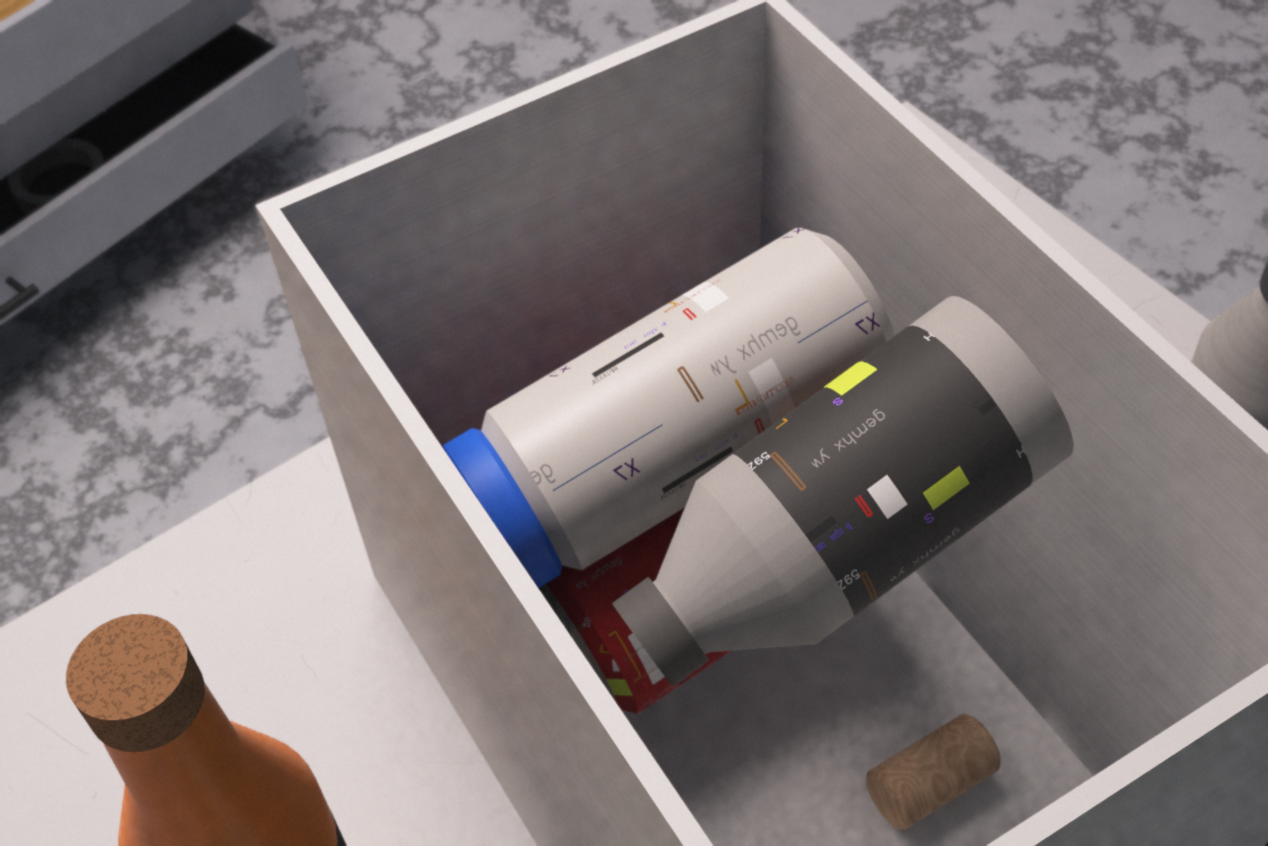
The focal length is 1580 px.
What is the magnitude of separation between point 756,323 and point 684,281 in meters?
0.140

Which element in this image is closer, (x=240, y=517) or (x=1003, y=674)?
(x=1003, y=674)

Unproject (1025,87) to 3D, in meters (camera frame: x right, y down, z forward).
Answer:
(0.466, -0.399, 1.881)

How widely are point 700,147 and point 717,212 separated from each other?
0.127 feet

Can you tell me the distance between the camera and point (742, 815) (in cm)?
60.3

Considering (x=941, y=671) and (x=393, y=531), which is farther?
(x=941, y=671)

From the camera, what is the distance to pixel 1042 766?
0.610 m

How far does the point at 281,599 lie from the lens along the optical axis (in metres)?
0.676

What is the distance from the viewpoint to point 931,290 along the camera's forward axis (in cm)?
55.1

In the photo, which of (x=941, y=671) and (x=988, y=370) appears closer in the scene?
(x=988, y=370)

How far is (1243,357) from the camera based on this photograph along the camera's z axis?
567 mm

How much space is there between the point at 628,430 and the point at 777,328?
0.193ft

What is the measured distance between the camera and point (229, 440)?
1603 millimetres

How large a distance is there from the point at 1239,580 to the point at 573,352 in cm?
27.7

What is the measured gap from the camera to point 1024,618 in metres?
0.599

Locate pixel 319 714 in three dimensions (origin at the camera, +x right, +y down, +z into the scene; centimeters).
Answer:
(-12.7, 11.8, 64.1)

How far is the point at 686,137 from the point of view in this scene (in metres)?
0.589
